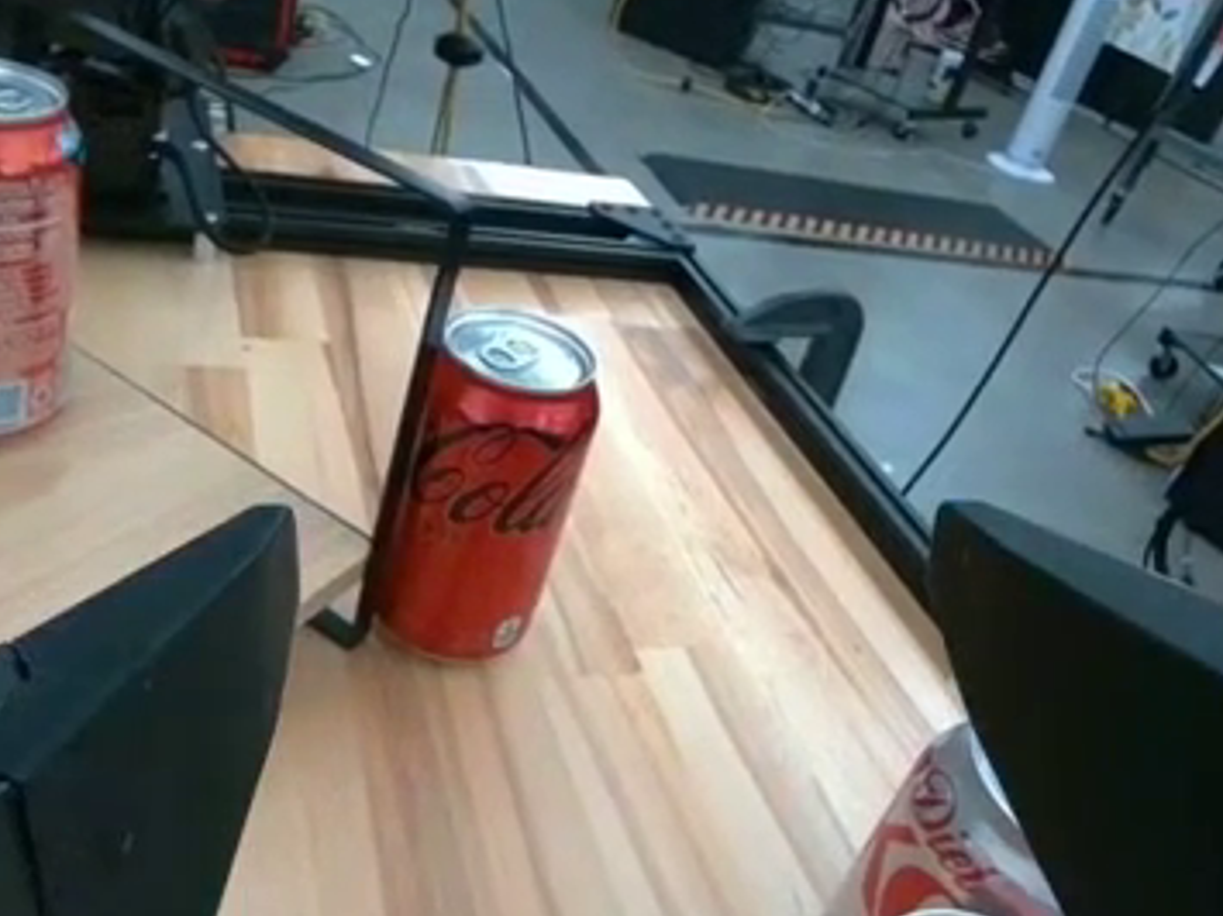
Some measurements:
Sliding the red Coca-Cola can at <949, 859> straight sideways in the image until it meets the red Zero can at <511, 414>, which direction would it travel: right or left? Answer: left
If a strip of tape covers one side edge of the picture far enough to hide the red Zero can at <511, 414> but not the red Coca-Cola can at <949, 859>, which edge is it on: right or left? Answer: left
